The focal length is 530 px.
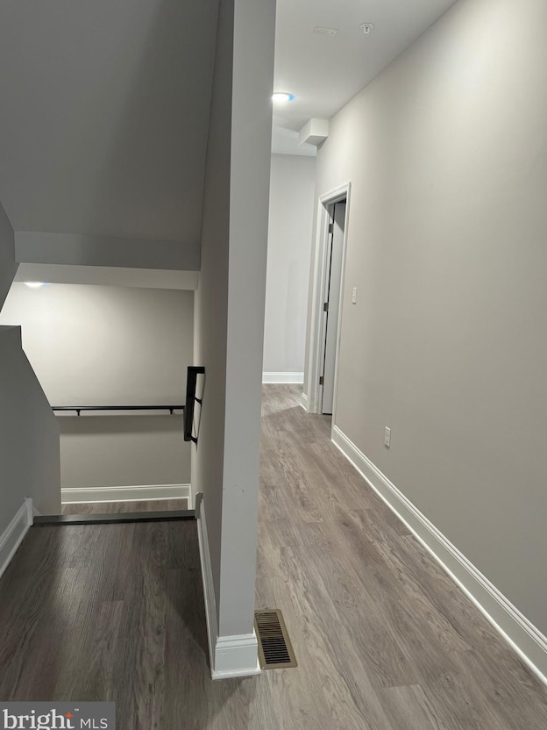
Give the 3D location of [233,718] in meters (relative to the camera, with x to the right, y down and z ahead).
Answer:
(-0.12, 1.07, 1.61)

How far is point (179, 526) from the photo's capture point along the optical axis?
8.94ft

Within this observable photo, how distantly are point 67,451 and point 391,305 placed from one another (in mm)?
3720

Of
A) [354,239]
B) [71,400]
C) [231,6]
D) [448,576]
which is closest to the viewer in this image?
[231,6]

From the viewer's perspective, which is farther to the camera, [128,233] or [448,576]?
[128,233]

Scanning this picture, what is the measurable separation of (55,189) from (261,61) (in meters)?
1.50

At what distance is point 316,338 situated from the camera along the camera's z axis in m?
5.06

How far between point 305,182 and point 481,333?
437 cm

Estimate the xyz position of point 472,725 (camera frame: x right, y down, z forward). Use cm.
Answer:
(61, 111, 164)

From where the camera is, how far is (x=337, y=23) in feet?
9.03

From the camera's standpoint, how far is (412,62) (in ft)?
9.62

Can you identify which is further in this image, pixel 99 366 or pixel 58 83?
pixel 99 366

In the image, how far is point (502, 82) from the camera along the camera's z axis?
7.01 feet

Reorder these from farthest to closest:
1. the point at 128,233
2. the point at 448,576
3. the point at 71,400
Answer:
the point at 71,400
the point at 128,233
the point at 448,576

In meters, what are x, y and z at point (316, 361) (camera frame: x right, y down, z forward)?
(0.41, -0.03, 5.05)

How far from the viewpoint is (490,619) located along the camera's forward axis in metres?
2.15

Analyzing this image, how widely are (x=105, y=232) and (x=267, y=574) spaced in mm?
1946

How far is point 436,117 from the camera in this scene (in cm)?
267

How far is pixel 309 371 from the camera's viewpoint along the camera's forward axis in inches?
201

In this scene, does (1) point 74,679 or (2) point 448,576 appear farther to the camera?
(2) point 448,576

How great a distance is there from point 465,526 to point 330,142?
11.1 feet

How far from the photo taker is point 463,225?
7.94 feet

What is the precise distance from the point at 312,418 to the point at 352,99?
2666mm
